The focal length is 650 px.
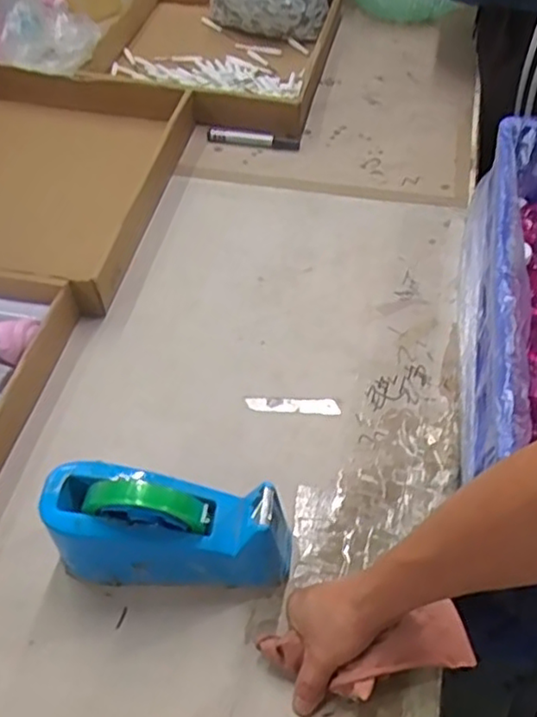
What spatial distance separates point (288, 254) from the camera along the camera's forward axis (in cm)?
84.9

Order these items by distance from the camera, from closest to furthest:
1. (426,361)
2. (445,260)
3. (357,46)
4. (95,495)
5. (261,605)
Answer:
(95,495), (261,605), (426,361), (445,260), (357,46)

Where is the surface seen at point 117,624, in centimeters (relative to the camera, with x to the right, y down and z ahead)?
(-13.2, 23.3, 55.9)

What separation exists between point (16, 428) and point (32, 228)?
1.215ft

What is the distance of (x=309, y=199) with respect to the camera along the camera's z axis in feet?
3.051

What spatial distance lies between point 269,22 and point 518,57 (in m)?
0.429

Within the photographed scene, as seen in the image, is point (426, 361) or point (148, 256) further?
point (148, 256)

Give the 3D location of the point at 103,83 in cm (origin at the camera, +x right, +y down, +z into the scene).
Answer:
(-25.2, -42.0, 100.4)

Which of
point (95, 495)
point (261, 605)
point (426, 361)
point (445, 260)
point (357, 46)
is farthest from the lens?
point (357, 46)

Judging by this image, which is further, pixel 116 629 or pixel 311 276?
pixel 311 276

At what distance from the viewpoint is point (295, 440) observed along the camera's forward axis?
0.667 m

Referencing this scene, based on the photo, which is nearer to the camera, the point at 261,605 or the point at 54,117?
the point at 261,605

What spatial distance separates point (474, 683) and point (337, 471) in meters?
0.793

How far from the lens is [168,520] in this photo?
52.3 cm

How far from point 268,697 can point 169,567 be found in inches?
5.25

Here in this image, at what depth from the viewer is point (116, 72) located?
1.101 m

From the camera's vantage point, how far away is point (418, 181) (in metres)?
0.917

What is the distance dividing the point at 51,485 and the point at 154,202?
0.450m

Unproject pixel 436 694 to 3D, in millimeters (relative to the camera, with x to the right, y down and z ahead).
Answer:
(137, 274, 515)

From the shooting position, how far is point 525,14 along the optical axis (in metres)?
0.930

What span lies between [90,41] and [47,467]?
77.7 cm

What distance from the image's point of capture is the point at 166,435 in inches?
26.42

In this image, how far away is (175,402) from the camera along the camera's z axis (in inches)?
27.52
